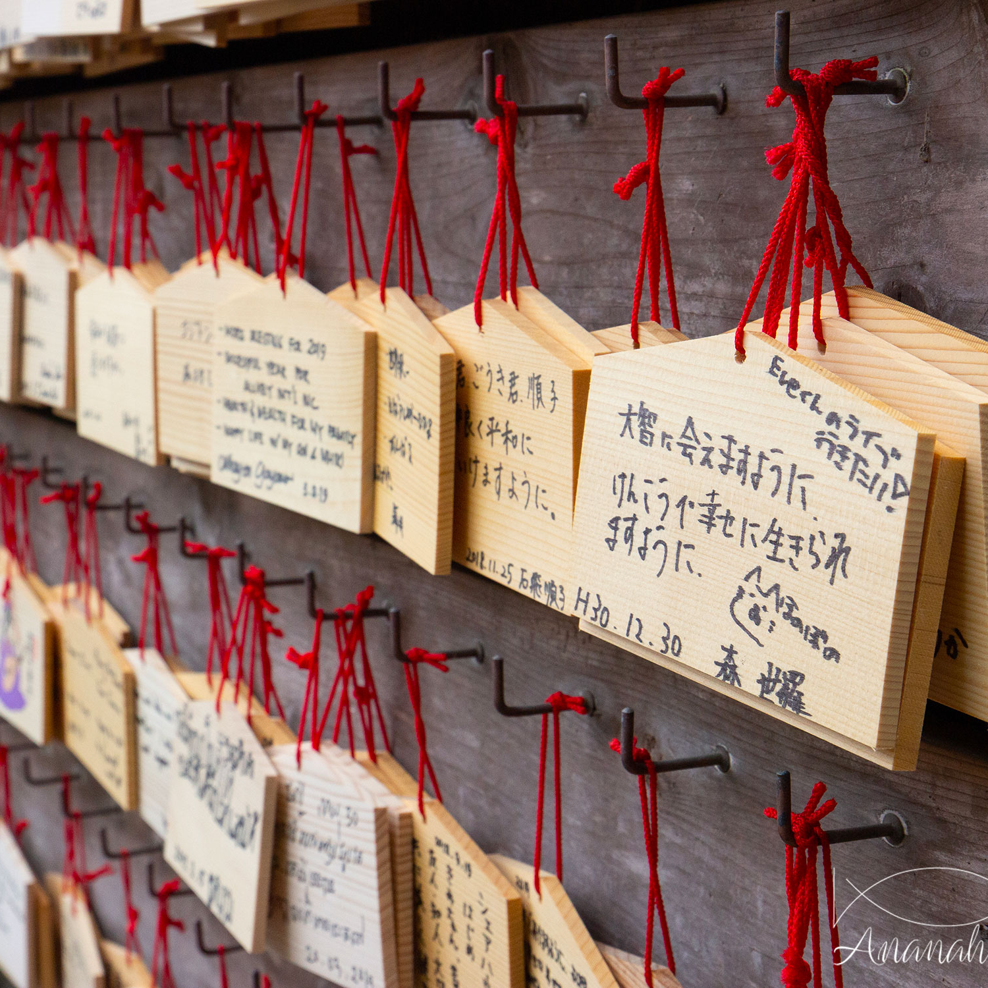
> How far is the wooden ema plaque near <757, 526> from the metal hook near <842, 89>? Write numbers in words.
thirteen centimetres
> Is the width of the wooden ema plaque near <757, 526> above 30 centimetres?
no
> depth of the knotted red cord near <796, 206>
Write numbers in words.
fifty-nine centimetres
